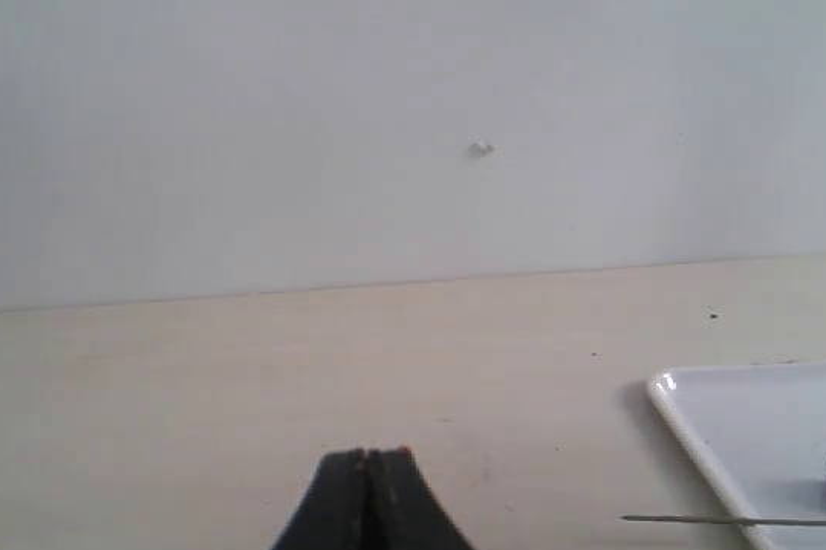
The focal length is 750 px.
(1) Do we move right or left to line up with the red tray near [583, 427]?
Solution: can't see any red tray
(2) Looking down the gripper's axis, how far ahead of the tips is the tray in mm? Digits only.
Solution: 316
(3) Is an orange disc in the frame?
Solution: no
